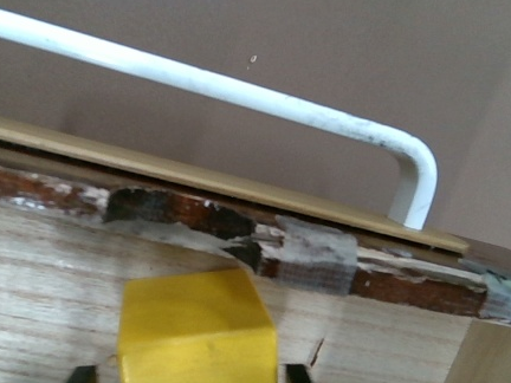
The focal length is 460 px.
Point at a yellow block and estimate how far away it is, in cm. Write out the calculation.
Location: (196, 332)
Edges: (121, 377), (275, 360)
Apparent span = √((275 − 121)² + (377 − 360)²) = 155 px
Real span ≈ 4.6 cm
Distance = focal length × real span ÷ apparent span = 460 × 4.6 ÷ 155 = 13.7 cm
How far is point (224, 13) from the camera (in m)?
0.263
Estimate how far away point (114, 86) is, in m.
0.268
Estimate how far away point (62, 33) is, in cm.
12.4
